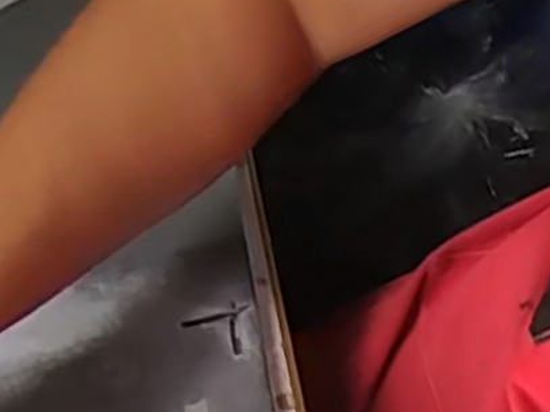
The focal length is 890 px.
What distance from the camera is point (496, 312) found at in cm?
43.0

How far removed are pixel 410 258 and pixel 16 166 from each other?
25.94 inches

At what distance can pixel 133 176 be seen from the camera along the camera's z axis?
331mm

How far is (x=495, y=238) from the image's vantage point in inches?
18.72

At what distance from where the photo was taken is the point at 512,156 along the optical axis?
3.066 feet

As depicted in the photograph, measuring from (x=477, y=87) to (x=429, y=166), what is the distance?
116 mm

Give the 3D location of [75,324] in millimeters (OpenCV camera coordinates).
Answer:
(-96, 58, 428)

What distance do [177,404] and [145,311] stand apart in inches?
2.27

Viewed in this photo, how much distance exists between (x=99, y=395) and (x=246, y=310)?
7.9cm

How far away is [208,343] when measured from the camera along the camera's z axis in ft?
1.37

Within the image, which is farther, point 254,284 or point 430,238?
point 430,238

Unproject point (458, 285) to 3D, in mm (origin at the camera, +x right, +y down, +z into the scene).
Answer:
(97, 42, 461)

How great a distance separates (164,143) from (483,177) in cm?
65.9

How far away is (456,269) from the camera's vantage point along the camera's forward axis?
46.9 centimetres

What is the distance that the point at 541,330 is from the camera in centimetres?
35.8

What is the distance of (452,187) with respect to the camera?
36.91 inches

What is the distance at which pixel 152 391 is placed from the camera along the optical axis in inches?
15.72

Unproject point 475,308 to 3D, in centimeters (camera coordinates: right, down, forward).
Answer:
(10.1, 5.2, 44.3)

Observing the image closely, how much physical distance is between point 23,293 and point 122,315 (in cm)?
11.2
